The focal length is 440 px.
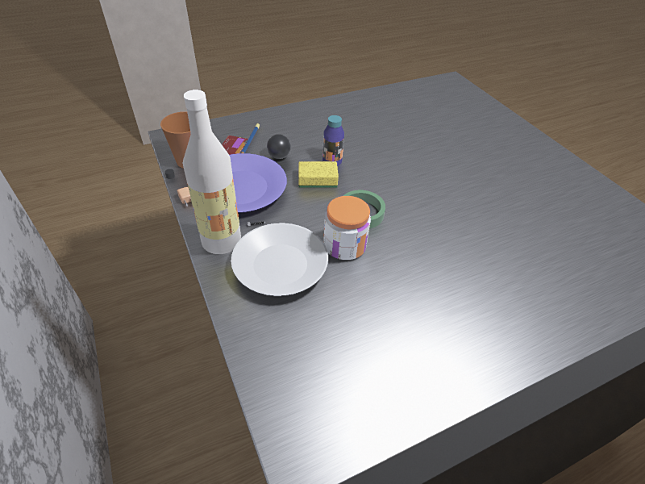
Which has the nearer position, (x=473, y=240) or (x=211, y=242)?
(x=211, y=242)

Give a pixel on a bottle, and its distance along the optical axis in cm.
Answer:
[333, 140], 97.1 cm

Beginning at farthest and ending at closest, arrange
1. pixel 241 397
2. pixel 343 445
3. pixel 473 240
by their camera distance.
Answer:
pixel 473 240 > pixel 241 397 > pixel 343 445

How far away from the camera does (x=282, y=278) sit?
78.0cm

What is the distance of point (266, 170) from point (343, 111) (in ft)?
1.121

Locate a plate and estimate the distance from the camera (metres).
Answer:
[279, 259], 0.811 metres

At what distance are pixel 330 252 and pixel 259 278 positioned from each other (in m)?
0.141

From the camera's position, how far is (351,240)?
30.60 inches

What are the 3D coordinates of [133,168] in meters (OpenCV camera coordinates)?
(-0.888, -0.343, 2.044)

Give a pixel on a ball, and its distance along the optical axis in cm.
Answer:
(278, 146), 99.2 cm

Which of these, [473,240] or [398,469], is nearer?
[398,469]

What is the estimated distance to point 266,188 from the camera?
95.2 cm

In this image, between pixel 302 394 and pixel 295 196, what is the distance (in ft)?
1.457

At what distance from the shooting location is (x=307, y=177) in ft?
3.092

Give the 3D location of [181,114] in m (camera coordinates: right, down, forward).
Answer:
(-0.317, -0.284, 0.975)

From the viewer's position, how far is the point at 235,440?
1.221 m

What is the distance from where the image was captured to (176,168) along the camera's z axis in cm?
99.5

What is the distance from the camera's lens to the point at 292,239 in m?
0.840

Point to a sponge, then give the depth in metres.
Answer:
(318, 174), 0.947 metres

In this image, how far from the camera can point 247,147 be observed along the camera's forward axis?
3.487ft

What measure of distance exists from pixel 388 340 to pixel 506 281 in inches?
10.44
